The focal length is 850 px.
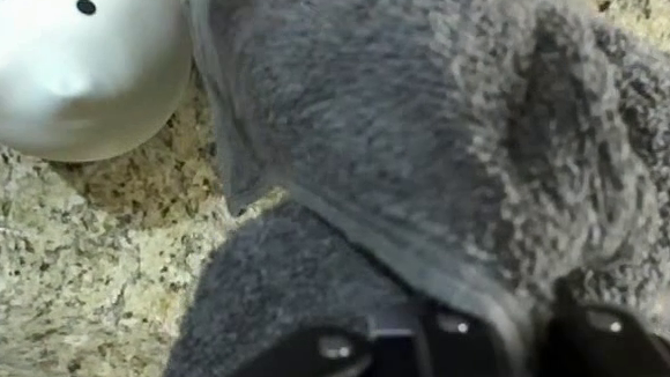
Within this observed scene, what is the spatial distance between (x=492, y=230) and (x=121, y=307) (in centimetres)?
46.2

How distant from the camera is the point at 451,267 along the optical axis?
13.5 centimetres

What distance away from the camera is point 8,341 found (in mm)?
504

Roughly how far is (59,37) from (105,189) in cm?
17.8

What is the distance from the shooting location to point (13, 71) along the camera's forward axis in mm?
366

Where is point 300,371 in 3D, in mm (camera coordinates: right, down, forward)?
(-5, 25, 115)

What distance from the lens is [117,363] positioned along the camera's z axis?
51.2 centimetres

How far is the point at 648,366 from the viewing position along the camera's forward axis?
0.12m

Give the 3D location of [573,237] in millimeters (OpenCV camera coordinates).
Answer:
(39, 8, 140)

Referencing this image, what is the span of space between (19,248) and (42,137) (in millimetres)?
183

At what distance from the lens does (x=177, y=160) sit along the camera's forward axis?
53.3 cm

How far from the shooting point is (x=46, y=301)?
0.56m

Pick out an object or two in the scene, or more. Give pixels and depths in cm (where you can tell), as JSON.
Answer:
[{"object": "towel", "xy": [387, 63]}, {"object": "white cat-faced ball", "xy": [68, 49], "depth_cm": 37.3}]

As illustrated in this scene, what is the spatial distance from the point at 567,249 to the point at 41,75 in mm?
287

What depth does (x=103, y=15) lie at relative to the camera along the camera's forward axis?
1.279 ft
